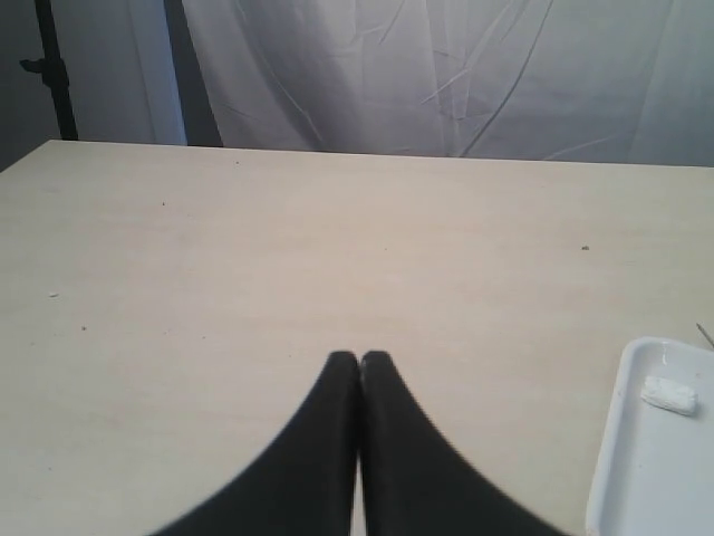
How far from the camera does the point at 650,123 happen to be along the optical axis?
28.13 inches

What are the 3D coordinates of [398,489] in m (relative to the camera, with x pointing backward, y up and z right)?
(-0.068, -0.030, 0.005)

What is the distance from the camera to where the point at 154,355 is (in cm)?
36.5

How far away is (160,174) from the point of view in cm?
59.0

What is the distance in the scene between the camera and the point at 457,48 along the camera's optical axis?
68.7 cm

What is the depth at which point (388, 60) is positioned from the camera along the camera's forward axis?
70.9 centimetres

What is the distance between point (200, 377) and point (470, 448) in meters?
0.17

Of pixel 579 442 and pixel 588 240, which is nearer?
pixel 579 442

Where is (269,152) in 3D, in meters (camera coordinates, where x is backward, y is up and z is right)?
(-0.648, 0.107, -0.102)

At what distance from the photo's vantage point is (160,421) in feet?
1.05

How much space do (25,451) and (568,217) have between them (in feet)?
1.56

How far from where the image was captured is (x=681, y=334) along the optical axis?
40.0 centimetres

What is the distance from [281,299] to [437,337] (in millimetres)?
120

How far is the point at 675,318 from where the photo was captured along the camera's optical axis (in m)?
0.41

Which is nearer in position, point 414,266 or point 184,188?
point 414,266

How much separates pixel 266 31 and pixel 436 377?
54.5 centimetres

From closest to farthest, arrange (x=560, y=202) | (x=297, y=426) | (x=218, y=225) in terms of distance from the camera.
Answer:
(x=297, y=426)
(x=218, y=225)
(x=560, y=202)

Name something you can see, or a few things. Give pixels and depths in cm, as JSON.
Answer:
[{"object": "dark stand", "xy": [50, 67], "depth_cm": 68.6}]
